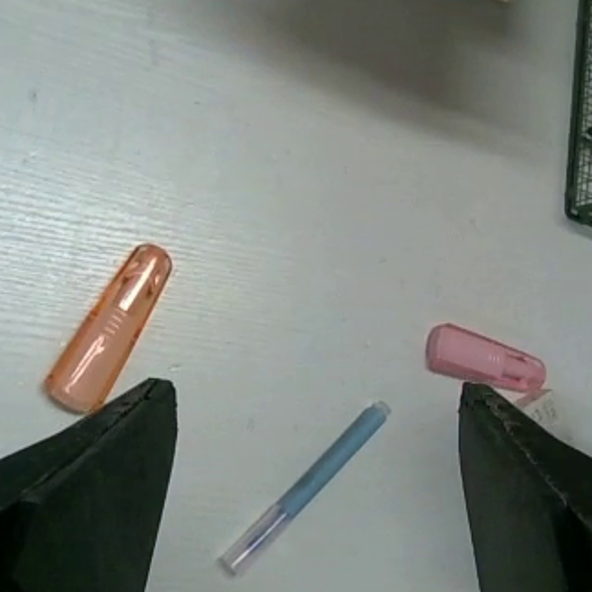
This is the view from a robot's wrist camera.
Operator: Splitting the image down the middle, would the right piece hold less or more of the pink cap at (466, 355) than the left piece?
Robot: More.
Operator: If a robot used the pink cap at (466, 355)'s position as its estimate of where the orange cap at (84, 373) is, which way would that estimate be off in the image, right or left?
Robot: Right.
